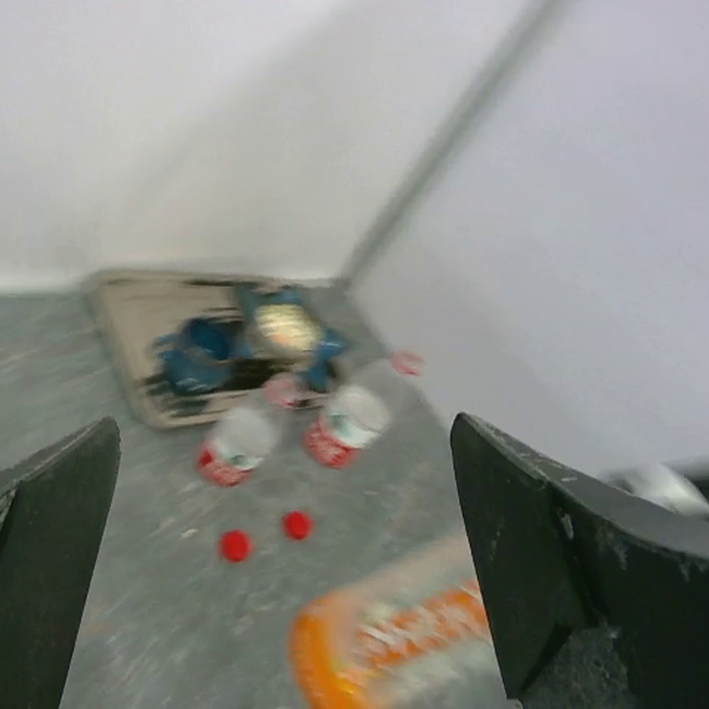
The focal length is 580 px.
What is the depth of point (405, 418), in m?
0.91
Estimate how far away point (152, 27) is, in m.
0.57
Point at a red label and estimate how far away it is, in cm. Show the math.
Location: (327, 449)
Edge pixels: (307, 428), (349, 464)
Size in pixels = √((349 − 307)² + (464 − 428)²) = 55 px
Actual size ≈ 6.5 cm
Depth = focal length × actual size / size in pixels = 580 × 6.5 / 55 = 68.5 cm
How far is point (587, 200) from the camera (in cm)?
79.5
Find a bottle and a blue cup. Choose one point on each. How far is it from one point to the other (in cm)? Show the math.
Bottle: at (359, 412), depth ≈ 64.0 cm
Blue cup: at (195, 355), depth ≈ 68.3 cm
Offset across the image ≈ 19.8 cm
Depth offset = 68.3 − 64.0 = 4.3 cm
Distance = √(offset across the image² + depth offset²) = √(19.8² + 4.3²) = 20.3 cm
